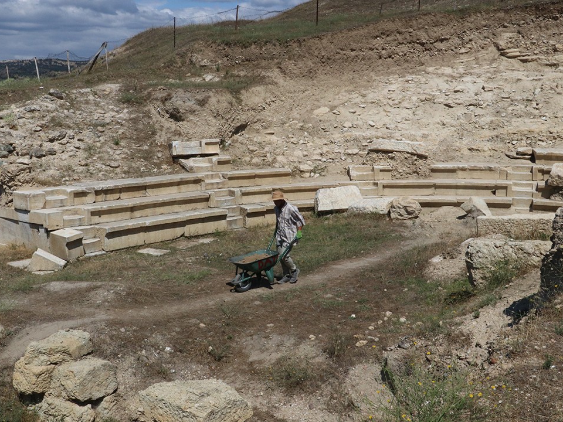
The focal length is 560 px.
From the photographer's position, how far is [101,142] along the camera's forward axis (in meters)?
15.4

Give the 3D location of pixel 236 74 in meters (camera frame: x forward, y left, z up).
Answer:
(20.28, 1.63, 4.94)

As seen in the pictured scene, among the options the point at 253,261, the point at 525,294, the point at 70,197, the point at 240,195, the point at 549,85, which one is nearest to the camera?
the point at 525,294

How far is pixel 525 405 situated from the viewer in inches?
201

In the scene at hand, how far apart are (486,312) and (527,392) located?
6.26 feet

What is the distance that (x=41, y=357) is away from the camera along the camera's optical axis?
6436 millimetres

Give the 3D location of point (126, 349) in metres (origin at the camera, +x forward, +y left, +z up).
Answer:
(7.25, 2.03, -1.82)

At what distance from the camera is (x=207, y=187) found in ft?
48.6

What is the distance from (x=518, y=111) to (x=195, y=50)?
1131 cm

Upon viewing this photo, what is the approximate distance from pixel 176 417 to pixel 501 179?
12558mm

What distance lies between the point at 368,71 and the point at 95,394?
1609cm

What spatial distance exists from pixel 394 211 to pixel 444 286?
16.4 feet

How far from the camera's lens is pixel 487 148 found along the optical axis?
55.5ft

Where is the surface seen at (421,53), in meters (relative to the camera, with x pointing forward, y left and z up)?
(19.97, -4.86, 5.52)

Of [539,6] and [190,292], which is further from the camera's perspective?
[539,6]

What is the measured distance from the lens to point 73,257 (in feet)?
37.6

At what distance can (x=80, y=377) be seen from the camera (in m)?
6.18

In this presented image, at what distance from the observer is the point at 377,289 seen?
9317 millimetres

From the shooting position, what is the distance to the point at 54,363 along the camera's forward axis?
6.53 meters

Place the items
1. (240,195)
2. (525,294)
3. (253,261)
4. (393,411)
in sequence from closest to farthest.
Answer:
(393,411), (525,294), (253,261), (240,195)

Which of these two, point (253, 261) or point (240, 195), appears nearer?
point (253, 261)

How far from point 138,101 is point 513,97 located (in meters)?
11.6

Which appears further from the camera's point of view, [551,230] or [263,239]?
[263,239]
